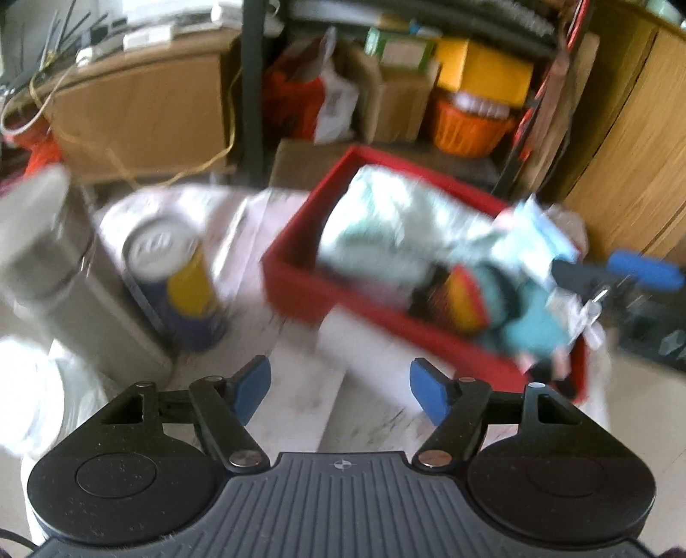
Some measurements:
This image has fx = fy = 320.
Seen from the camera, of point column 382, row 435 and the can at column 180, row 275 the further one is point column 382, row 435.
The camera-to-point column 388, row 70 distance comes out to 53.6cm.
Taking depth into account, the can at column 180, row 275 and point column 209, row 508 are 14.8cm apart.
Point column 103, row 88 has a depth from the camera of 37.4cm.
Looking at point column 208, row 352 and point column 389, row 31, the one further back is point column 389, row 31.
